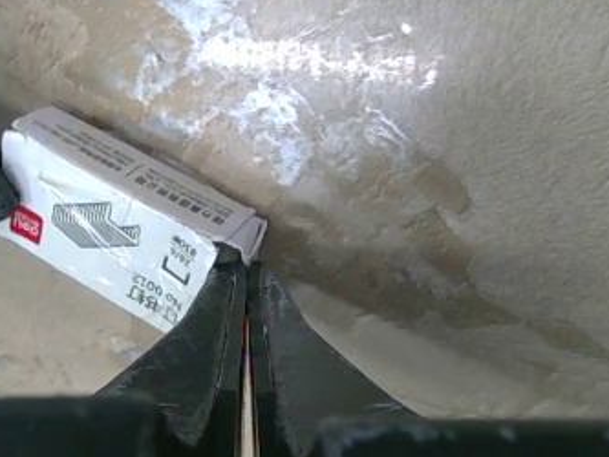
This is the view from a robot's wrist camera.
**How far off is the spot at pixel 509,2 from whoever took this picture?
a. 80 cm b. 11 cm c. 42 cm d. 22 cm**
b. 11 cm

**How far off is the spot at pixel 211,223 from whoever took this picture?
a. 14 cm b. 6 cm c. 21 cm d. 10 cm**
a. 14 cm

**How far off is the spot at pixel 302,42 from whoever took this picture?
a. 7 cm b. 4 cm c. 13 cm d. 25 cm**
c. 13 cm

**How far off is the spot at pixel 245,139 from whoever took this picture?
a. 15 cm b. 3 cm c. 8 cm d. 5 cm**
a. 15 cm

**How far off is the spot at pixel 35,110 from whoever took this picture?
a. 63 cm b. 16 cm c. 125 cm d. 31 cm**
b. 16 cm

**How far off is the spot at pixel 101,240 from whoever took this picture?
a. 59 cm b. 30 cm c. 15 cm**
c. 15 cm

